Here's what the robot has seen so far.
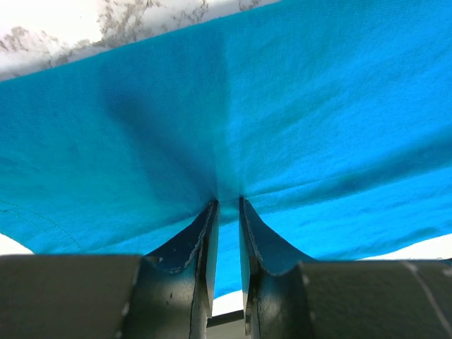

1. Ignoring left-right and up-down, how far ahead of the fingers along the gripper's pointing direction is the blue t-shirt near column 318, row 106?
0.8 cm.
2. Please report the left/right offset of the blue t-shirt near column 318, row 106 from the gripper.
Right: 3.6 cm.
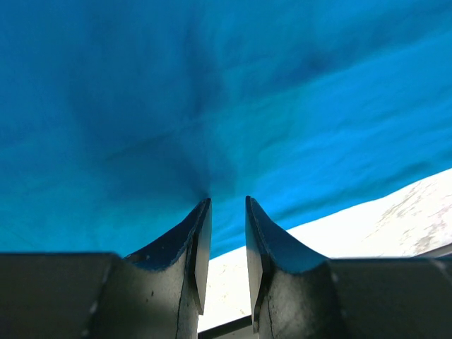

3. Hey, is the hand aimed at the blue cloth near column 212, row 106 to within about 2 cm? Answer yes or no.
No.
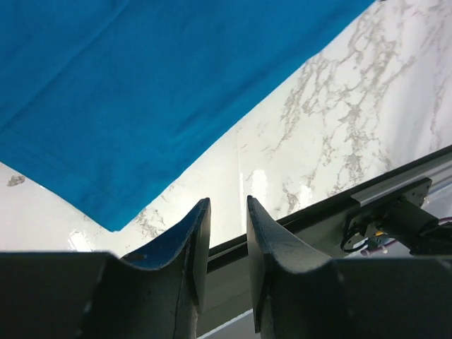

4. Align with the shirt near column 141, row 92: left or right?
Left.
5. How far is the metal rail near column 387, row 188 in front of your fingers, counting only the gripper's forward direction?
17.3 cm.
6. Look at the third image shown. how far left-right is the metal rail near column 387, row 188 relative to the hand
Right: 24.9 cm.
